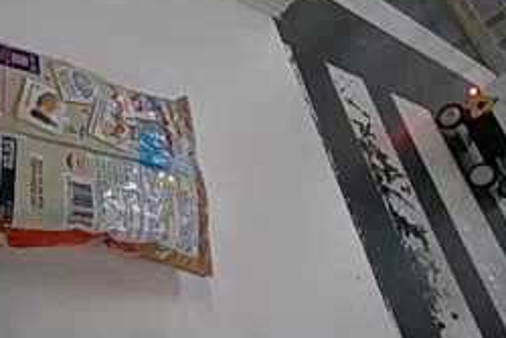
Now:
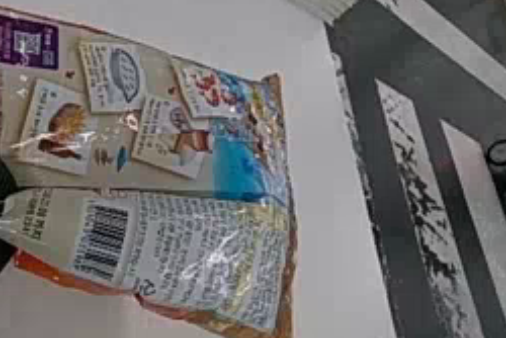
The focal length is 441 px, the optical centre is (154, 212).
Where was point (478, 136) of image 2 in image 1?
[427, 104]
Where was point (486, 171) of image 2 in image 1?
[439, 135]
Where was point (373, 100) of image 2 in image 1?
[326, 82]
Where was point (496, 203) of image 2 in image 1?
[453, 164]
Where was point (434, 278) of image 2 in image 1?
[406, 240]
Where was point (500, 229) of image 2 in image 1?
[460, 187]
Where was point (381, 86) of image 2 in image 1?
[331, 68]
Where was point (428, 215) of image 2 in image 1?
[392, 183]
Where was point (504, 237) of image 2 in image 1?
[464, 194]
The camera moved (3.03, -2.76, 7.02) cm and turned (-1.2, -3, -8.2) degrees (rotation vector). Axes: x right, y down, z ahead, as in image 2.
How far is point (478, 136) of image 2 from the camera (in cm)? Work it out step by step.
Same point in image 1: (427, 104)
Lens distortion: small
Corrected for the turn = (427, 104) rotated by (1.2, 3, 8.2) degrees = (475, 134)
Disparity in x = 475 − 478 = -3 px, too small to triangulate
Estimated depth ≈ 322.3 cm
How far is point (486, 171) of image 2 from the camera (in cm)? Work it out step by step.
Same point in image 1: (439, 135)
Lens distortion: small
Corrected for the turn = (439, 135) rotated by (1.2, 3, 8.2) degrees = (483, 167)
Disparity in y = 167 − 171 = -4 px, too small to triangulate
Estimated depth ≈ 304.1 cm
